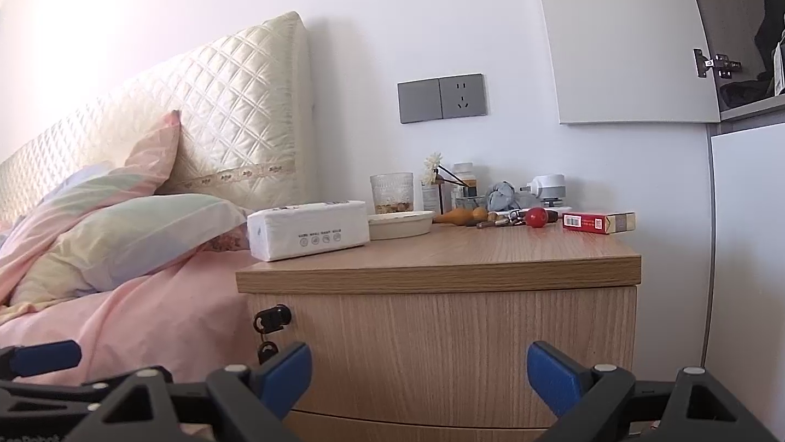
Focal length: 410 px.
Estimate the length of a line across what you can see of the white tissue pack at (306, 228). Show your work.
Physical span ≈ 15.1 cm
Edges: (248, 238), (367, 219)
Span in pixels = √((367 - 248)² + (238 - 219)²) = 121 px
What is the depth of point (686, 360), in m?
0.737
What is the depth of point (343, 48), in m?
0.791
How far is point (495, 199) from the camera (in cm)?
69.1
